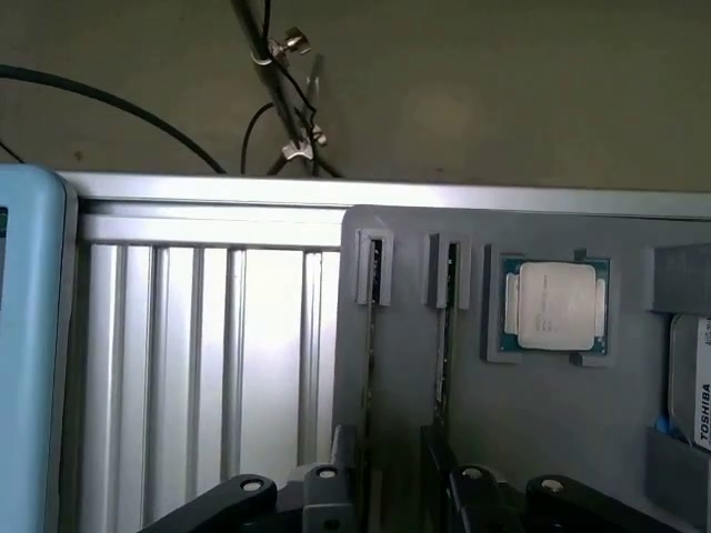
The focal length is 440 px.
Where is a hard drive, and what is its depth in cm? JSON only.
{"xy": [694, 383], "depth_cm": 20.0}
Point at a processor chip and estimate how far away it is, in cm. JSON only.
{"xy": [552, 305], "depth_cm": 20.9}
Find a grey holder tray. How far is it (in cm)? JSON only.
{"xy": [556, 422], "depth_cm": 22.1}
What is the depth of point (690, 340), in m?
0.204
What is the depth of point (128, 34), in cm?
108.5
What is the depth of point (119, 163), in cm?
106.3
